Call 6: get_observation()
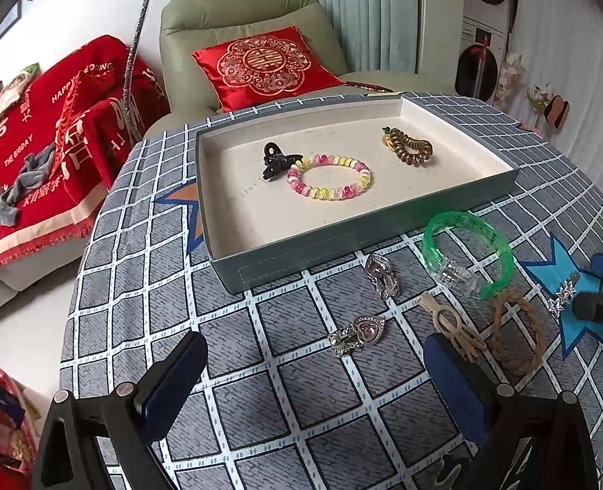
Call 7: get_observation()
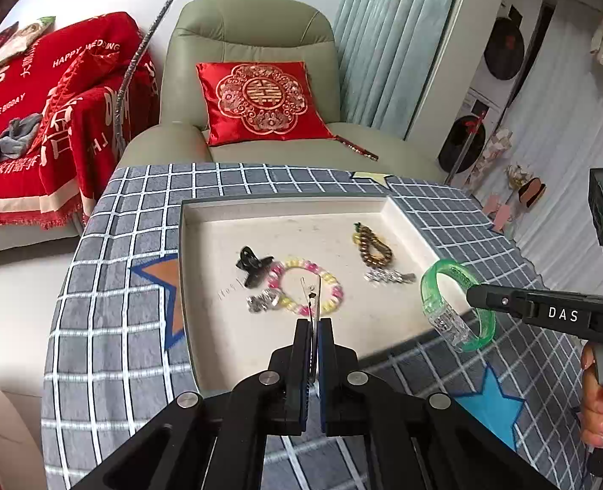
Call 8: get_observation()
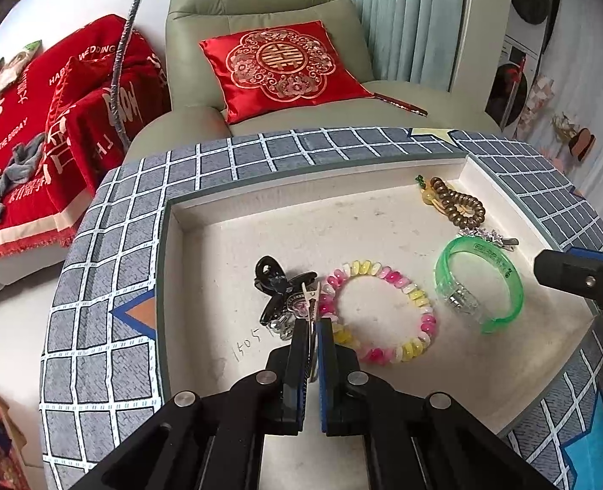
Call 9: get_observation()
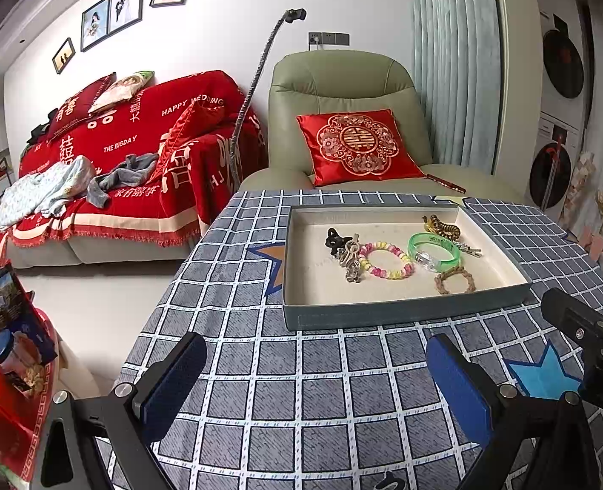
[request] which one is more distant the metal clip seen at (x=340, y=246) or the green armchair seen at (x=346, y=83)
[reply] The green armchair.
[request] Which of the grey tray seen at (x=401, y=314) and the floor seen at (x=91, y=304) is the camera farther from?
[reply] The floor.
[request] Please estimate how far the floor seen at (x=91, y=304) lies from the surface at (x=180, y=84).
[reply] 133.0 centimeters.
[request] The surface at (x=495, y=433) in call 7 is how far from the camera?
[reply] 16.3 centimeters.
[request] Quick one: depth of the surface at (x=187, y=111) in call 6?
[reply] 67.7 centimeters.
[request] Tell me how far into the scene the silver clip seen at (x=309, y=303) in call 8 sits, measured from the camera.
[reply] 14.2 centimeters.
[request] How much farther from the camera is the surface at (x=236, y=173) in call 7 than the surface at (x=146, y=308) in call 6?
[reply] 23.8 centimeters.
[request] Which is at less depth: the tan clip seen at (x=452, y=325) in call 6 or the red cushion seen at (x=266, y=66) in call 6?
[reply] The tan clip.
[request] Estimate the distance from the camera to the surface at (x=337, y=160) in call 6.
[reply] 24.2 centimeters.
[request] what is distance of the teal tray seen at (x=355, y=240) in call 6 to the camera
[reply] 16.7 centimeters.
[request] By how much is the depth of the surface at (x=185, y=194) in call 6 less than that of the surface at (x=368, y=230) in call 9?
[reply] 14.4 centimeters.
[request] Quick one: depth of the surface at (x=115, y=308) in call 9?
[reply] 102.1 centimeters.
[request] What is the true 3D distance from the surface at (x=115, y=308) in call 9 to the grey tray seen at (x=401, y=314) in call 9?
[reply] 130.0 centimeters.
